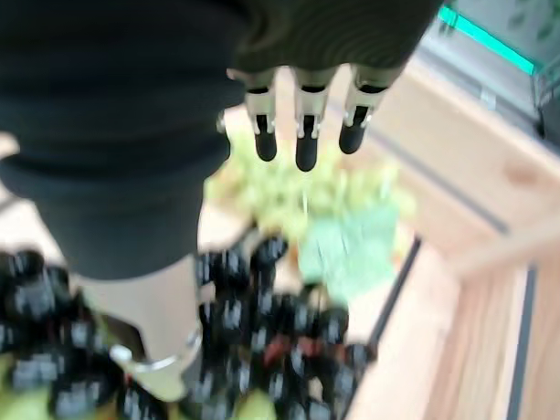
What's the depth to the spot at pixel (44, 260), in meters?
0.129 meters
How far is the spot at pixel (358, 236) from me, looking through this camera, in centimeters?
23.0 centimeters
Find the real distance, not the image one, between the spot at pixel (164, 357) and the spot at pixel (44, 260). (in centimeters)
9.6 centimeters
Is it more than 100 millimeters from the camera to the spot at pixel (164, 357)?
no
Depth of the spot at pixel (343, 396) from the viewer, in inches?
5.3 inches
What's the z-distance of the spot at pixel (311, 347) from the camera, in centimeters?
14.4 centimeters
